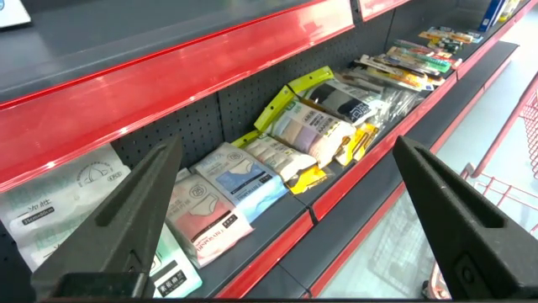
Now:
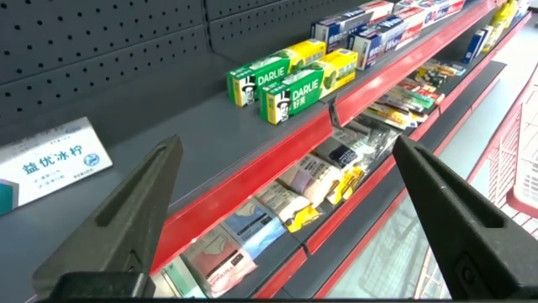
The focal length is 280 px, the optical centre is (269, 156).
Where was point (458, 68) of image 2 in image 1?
[475, 36]
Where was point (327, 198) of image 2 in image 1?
[336, 158]
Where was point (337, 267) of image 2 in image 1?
[344, 247]
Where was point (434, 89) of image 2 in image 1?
[449, 55]
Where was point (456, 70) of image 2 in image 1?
[473, 37]
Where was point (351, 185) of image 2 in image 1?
[364, 144]
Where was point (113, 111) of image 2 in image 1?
out of view
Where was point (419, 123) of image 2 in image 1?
[435, 86]
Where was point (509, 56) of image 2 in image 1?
[520, 39]
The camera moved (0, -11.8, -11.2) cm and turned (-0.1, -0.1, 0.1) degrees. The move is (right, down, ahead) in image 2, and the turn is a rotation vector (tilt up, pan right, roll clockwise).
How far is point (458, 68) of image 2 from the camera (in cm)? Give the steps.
Match in image 1: (475, 36)
Lens distortion: small
Without the rotation = (475, 36) rotated by (0.1, 0.1, -0.1) degrees = (476, 35)
Parallax in y = 35 − 68 = -33 px
Pixels from centre = 35 − 156 = -121 px
Depth = (focal length × move down − pixels from centre × move ahead) ÷ parallax = (280 × (-11.8) − (-121) × (-11.2)) ÷ (-33) = (-3304 − 1355.2) ÷ (-33) = -4659.2 ÷ (-33) = 141.2 cm
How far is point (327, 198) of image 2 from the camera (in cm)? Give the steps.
Match in image 1: (336, 158)
Lens distortion: small
Without the rotation = (336, 158) rotated by (0.1, 0.1, -0.1) degrees = (337, 157)
Parallax in y = 157 − 198 = -41 px
Pixels from centre = 157 − 156 = 1 px
Depth = (focal length × move down − pixels from centre × move ahead) ÷ parallax = (280 × (-11.8) − 1 × (-11.2)) ÷ (-41) = (-3304 − (-11.2)) ÷ (-41) = -3292.8 ÷ (-41) = 80.3 cm
